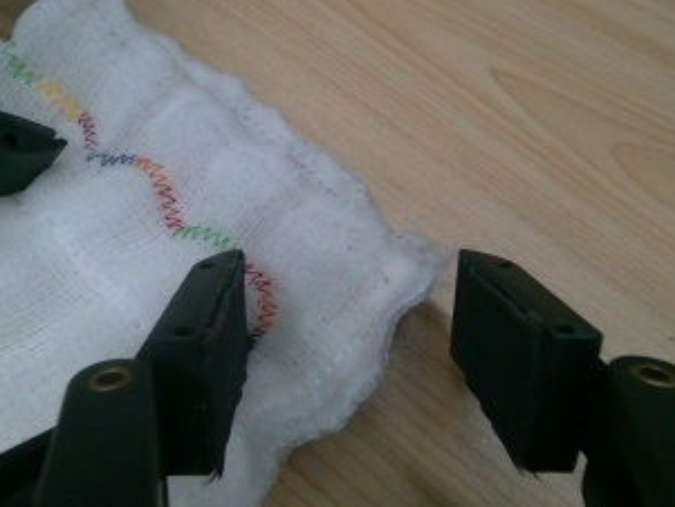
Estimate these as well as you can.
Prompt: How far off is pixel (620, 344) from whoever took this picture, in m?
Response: The camera is 0.114 m from pixel (620, 344).

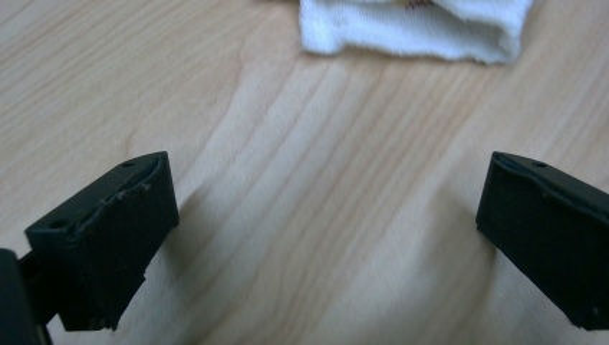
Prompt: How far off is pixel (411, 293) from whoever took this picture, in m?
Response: The camera is 0.088 m from pixel (411, 293).

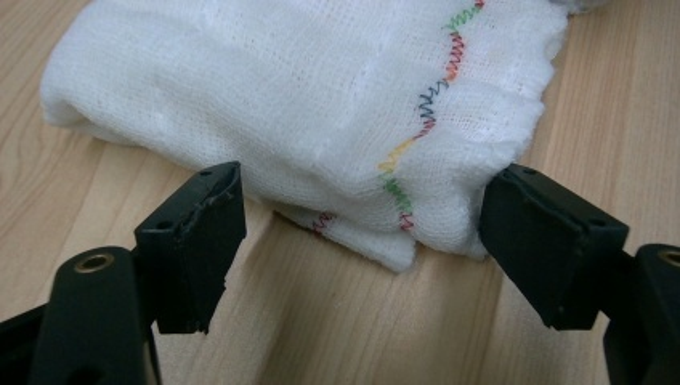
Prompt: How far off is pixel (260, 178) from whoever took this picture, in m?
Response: The camera is 0.095 m from pixel (260, 178).

